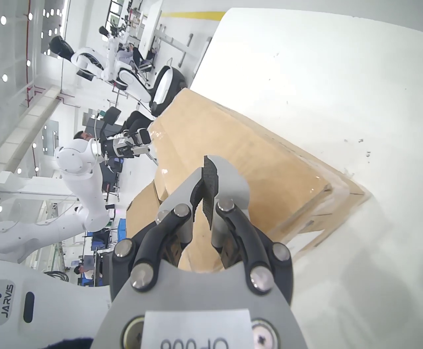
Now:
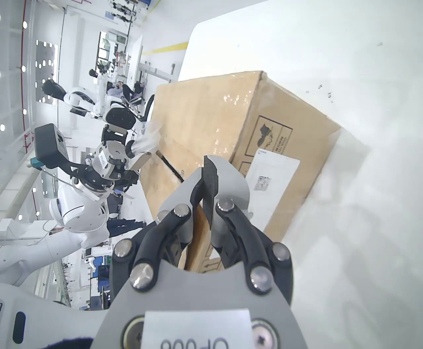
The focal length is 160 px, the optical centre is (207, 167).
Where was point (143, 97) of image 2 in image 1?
[154, 65]
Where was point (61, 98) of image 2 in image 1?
[68, 58]
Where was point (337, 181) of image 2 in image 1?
[351, 241]
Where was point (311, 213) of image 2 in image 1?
[317, 259]
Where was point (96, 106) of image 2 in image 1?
[105, 72]
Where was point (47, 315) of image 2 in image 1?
[52, 293]
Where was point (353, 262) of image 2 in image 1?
[344, 312]
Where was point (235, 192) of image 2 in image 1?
moved
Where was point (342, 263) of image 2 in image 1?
[334, 310]
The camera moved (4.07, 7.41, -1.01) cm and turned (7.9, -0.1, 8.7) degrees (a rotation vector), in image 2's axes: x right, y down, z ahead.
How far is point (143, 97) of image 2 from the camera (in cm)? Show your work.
Same point in image 1: (154, 65)
Lens distortion: small
Corrected for the turn = (154, 65) rotated by (-7.9, 0.1, -8.7) degrees = (146, 102)
Parallax in y = 102 - 97 = 5 px, too small to triangulate
Depth: about 378.5 cm
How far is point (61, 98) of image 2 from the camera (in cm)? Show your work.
Same point in image 1: (68, 58)
Lens distortion: too large to triangulate
Depth: about 168.5 cm
